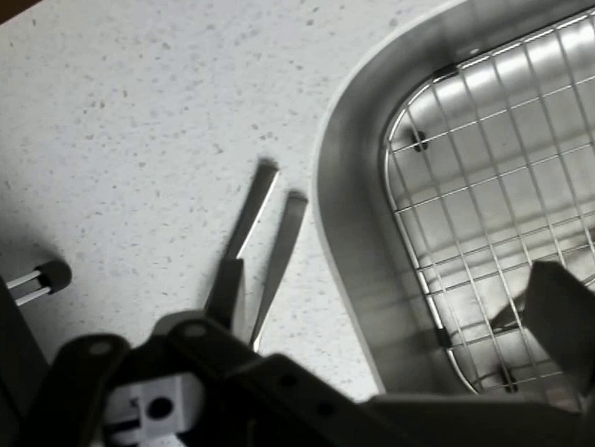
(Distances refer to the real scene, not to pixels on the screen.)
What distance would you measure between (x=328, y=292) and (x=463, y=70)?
0.895 feet

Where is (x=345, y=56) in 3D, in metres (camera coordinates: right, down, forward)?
(0.025, -0.088, 0.278)

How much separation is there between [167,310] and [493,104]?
335 mm

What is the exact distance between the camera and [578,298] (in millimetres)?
136

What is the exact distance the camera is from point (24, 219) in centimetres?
34.2

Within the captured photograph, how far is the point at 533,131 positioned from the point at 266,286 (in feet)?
1.00

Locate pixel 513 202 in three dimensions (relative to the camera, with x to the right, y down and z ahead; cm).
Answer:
(20.0, -2.0, 49.1)

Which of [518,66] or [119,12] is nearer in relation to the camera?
[119,12]

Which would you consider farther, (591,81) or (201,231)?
(591,81)

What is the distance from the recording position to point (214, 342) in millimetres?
111

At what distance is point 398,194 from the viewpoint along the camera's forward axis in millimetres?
507

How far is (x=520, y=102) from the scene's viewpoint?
468mm

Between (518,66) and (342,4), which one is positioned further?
(518,66)

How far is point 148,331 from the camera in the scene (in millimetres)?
340

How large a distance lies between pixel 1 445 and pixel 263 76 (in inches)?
9.12

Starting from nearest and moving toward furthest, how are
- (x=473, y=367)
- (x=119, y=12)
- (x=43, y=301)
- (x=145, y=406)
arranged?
1. (x=145, y=406)
2. (x=119, y=12)
3. (x=43, y=301)
4. (x=473, y=367)

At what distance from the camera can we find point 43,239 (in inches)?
13.49

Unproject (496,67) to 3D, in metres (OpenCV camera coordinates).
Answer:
(0.174, -0.137, 0.464)

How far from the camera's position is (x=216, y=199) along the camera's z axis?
310 millimetres

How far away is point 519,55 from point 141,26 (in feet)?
1.07

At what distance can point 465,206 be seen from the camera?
1.638 ft

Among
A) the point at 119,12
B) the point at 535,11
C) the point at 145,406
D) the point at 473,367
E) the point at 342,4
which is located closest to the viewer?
the point at 145,406

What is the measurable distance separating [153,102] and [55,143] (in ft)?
0.24
